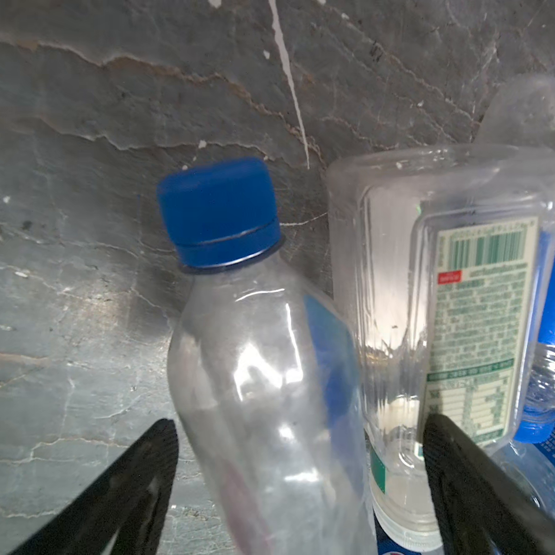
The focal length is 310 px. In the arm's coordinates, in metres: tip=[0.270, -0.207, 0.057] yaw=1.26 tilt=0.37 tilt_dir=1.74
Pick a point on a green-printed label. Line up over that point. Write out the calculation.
Green-printed label: pixel (475, 329)
Spot straight below the gripper: (262, 355)
Offset right in the picture ≈ 0.047 m
Offset up in the picture ≈ 0.035 m
Picture right, in the arm's axes = (cos(yaw), sin(yaw)) = (cos(1.26), sin(1.26)) = (0.306, 0.952)
Picture up, in the arm's axes = (-sin(yaw), cos(yaw)) = (-0.952, 0.306)
Move = offset right × picture right + offset up × picture up = 0.047 × (0.306, 0.952) + 0.035 × (-0.952, 0.306) = (-0.019, 0.055) m
Target = tip + move = (0.270, -0.207) + (-0.019, 0.055) = (0.251, -0.152) m
Length of the move = √((-0.019)² + 0.055²) = 0.058 m
Already lined up (within 0.02 m)? 0.058 ≥ 0.02, so no
